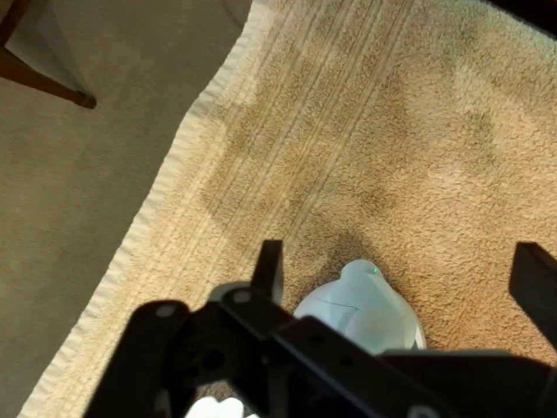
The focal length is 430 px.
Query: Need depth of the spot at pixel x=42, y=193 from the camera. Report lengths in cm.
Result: 116.1 cm
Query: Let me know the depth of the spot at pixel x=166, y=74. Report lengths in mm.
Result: 1106 mm
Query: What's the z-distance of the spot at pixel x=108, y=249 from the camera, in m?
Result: 1.123 m
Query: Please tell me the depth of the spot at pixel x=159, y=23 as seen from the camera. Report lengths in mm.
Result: 1113 mm
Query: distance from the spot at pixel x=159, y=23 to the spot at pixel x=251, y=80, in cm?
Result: 93.7 cm
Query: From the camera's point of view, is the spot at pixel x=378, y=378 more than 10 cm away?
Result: No
